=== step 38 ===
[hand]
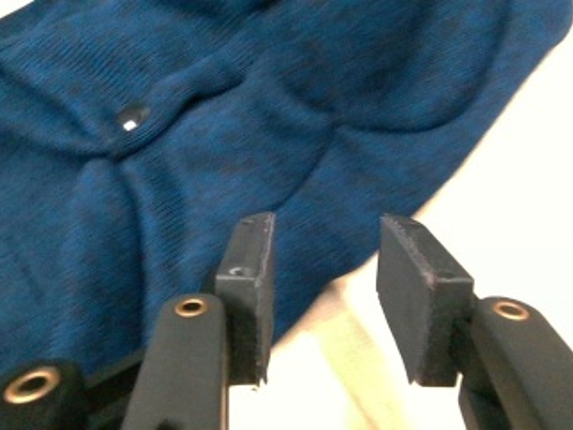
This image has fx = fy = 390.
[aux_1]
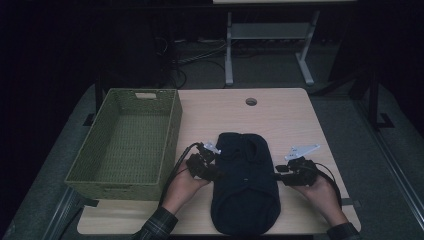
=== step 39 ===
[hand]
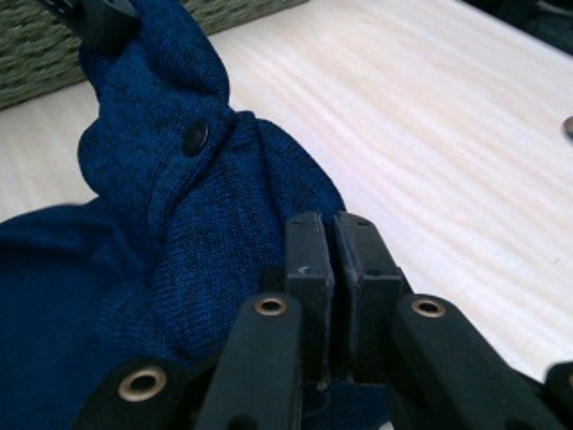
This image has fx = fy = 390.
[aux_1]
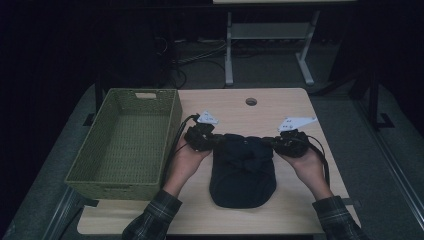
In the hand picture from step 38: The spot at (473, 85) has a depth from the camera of 15.2 centimeters.
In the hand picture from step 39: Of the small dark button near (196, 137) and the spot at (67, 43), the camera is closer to the small dark button near (196, 137).
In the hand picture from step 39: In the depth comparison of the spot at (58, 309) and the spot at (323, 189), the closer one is the spot at (323, 189).
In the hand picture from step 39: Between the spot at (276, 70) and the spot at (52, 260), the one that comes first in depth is the spot at (52, 260).
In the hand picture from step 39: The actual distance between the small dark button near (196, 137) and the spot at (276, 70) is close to 25.2 centimeters.
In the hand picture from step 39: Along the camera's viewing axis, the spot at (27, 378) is 17.9 centimeters out.
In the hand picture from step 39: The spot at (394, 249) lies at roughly 23.5 centimeters from the camera.
